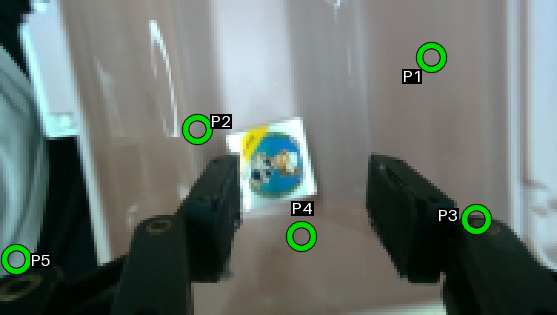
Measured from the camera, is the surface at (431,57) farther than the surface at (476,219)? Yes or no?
yes
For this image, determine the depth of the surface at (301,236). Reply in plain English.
Roughly 23.6 cm.
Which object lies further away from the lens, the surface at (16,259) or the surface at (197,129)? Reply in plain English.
the surface at (16,259)
